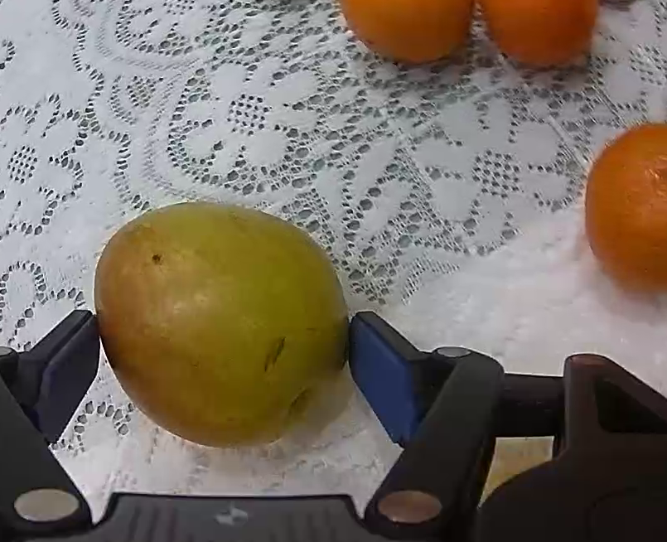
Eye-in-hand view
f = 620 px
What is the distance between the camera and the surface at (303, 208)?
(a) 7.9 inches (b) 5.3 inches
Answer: (a) 7.9 inches
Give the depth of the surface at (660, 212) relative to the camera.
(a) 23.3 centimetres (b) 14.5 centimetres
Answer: (b) 14.5 centimetres
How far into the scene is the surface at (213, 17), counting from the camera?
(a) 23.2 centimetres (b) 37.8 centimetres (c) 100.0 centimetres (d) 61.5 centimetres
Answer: (a) 23.2 centimetres
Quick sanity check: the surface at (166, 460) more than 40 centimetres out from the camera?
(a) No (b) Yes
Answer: (a) No
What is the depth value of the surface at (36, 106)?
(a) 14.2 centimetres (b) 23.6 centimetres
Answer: (b) 23.6 centimetres
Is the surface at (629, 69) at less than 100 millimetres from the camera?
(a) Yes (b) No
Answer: (b) No
